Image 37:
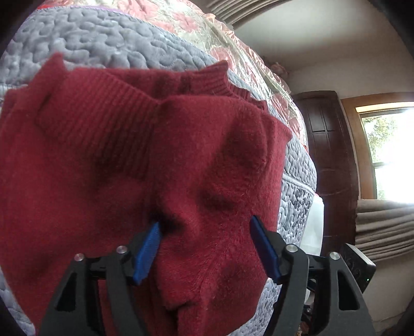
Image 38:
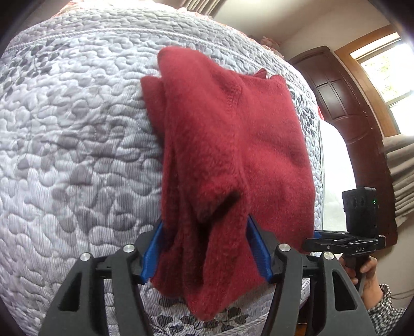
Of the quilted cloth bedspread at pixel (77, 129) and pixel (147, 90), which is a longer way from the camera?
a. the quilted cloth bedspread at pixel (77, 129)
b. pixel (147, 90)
b.
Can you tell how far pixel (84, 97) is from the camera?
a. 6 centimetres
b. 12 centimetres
b.
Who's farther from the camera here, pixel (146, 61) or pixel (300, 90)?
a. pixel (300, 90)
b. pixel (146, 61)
a.
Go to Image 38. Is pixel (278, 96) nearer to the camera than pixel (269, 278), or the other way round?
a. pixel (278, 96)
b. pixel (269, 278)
b.
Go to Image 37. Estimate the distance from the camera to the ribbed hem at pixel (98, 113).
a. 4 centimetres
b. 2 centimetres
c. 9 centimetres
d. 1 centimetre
c.
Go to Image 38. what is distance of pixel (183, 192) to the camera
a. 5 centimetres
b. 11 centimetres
b.
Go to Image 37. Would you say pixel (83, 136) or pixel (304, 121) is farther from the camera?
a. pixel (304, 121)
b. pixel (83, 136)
a.
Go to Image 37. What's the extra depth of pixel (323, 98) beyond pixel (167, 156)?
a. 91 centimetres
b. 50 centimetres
a.
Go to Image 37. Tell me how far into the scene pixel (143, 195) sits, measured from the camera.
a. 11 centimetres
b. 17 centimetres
a.
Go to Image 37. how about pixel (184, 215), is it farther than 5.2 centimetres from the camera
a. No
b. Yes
b.
